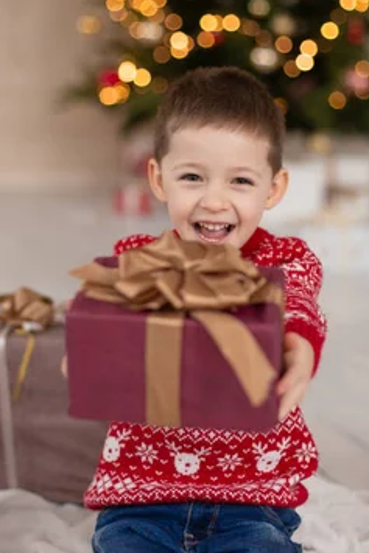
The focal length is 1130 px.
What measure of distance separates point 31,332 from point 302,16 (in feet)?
10.2

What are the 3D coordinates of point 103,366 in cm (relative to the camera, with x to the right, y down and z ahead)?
(-9, 10, 124)

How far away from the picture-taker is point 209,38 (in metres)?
4.59

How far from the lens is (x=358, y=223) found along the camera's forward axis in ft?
13.0

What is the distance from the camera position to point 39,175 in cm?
590

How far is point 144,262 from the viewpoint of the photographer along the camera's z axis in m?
1.25

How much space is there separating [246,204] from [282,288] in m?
0.16

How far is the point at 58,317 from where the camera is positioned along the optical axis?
2.00 metres

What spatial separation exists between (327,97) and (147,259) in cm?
349

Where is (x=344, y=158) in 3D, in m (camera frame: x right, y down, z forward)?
(0.67, -0.49, 4.75)

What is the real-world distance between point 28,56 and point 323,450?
4.01 metres

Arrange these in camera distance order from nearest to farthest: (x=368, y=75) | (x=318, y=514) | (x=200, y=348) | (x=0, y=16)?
(x=200, y=348)
(x=318, y=514)
(x=368, y=75)
(x=0, y=16)

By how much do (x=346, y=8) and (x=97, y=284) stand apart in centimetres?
356

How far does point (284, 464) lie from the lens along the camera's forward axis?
1497mm

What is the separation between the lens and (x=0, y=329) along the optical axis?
1.93m

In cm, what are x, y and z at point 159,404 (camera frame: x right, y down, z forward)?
(-3, 14, 124)

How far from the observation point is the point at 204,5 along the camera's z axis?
184 inches

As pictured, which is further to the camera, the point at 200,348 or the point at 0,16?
the point at 0,16

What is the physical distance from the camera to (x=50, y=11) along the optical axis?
18.8ft

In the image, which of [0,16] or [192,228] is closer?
[192,228]

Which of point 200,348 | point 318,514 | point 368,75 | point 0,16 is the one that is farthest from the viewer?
point 0,16

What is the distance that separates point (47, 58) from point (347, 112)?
1.75m
